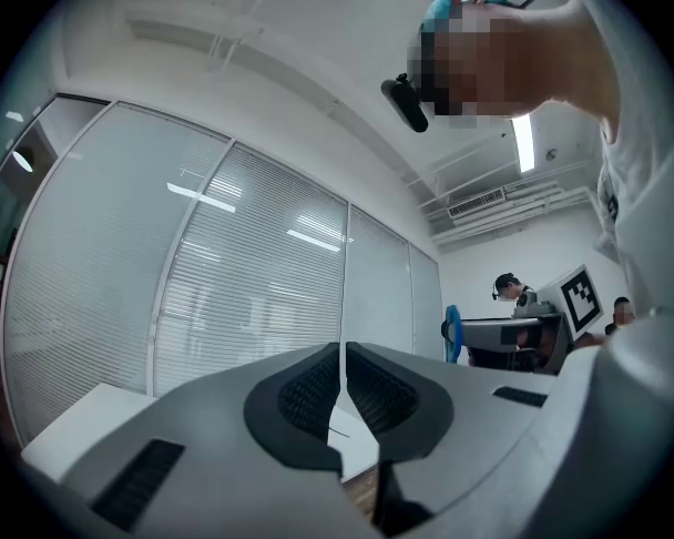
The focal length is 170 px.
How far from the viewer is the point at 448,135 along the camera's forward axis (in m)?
1.52

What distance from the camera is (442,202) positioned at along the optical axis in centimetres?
261.9

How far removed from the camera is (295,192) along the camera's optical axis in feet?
3.79

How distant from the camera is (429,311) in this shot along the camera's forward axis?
2185 millimetres

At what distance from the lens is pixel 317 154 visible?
4.425 ft

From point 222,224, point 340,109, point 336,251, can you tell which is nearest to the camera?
point 222,224

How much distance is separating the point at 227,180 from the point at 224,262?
0.52 metres

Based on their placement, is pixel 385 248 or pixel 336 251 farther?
pixel 385 248

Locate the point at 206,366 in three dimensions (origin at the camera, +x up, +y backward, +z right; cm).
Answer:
(-47.4, -63.7, -63.5)

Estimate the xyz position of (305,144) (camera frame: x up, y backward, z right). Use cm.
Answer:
(111.6, -127.6, -29.2)

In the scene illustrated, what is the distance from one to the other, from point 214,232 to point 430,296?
2.65 meters

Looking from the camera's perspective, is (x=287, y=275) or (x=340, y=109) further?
(x=340, y=109)

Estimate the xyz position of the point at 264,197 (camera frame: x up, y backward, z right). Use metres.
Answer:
(0.465, -0.996, -0.477)

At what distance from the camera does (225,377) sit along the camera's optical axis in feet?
0.21

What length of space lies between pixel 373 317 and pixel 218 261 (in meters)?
1.21

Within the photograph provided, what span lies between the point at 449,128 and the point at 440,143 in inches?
9.65

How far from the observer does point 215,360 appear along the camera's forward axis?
2.204 ft

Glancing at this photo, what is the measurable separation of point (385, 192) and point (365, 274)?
4.106ft

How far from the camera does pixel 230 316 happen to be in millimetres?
768

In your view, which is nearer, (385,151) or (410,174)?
(385,151)

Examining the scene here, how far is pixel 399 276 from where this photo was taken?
1.81 m

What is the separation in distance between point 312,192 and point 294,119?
2.753ft

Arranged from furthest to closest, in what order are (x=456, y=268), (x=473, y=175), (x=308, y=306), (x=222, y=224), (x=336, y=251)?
(x=456, y=268) → (x=473, y=175) → (x=336, y=251) → (x=308, y=306) → (x=222, y=224)
